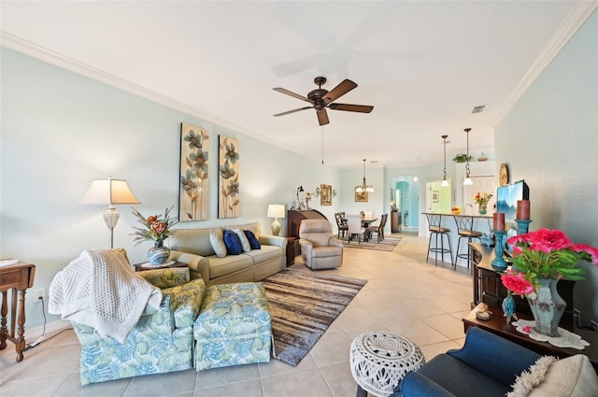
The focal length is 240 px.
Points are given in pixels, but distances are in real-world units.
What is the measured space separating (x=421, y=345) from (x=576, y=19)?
2935 mm

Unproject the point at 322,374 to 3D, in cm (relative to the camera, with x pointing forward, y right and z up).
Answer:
(188, 19, -137)

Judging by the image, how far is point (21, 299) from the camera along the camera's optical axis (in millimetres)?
2002

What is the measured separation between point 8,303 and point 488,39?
16.6 ft

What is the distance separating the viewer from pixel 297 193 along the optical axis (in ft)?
22.5

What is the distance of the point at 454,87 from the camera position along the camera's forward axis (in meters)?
3.05

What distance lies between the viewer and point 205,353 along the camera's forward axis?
190cm

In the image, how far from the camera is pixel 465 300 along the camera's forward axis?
3.28 m

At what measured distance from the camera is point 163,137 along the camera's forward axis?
3420mm

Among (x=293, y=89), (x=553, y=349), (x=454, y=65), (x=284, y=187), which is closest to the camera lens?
(x=553, y=349)

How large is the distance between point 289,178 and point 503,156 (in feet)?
14.3

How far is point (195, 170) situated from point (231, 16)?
7.97 ft

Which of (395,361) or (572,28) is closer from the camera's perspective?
(395,361)

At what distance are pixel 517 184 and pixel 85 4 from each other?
3.96 metres

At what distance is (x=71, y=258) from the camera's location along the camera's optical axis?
2.55m

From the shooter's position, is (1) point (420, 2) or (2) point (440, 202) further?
(2) point (440, 202)

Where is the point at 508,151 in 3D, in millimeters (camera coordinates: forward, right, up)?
(3555, 3083, 687)

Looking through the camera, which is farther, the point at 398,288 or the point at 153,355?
the point at 398,288

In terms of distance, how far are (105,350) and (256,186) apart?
12.4ft

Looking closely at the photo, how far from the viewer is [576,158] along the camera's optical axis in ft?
6.31

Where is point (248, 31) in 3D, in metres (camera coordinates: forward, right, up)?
(2.05, -0.43, 1.42)

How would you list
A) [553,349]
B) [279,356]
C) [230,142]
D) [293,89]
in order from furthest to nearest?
[230,142], [293,89], [279,356], [553,349]

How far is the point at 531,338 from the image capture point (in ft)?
4.33
